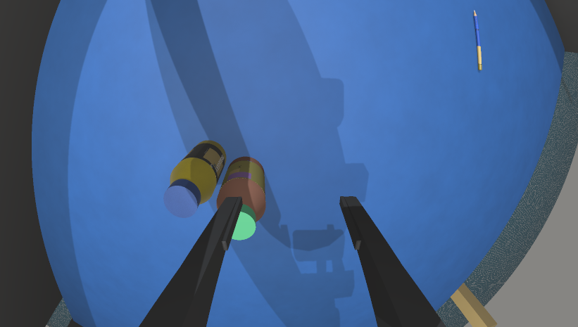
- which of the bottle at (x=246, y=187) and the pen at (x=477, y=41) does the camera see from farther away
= pen
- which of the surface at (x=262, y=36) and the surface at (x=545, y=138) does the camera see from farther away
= surface at (x=545, y=138)
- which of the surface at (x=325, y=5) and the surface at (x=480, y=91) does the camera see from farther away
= surface at (x=480, y=91)
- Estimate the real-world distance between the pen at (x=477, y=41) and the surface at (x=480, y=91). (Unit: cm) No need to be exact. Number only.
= 9
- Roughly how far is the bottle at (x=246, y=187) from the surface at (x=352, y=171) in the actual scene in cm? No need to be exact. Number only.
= 16
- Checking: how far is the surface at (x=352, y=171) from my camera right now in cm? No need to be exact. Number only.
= 30
